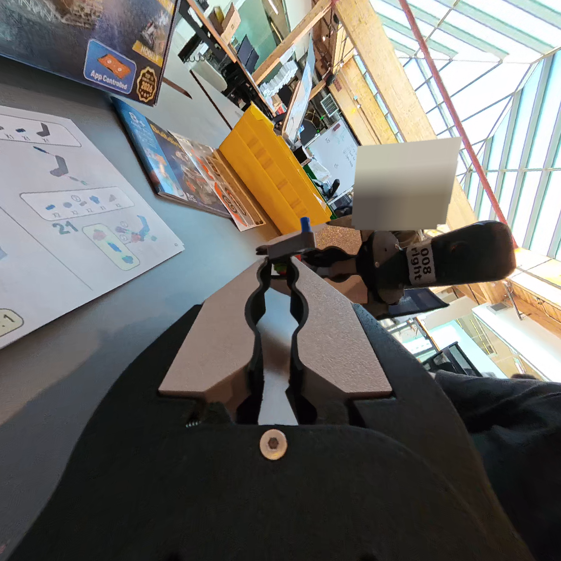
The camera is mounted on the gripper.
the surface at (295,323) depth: 0.333 m
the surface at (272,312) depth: 0.293 m
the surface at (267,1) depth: 4.905 m
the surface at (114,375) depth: 0.119 m
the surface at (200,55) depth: 3.884 m
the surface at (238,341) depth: 0.079 m
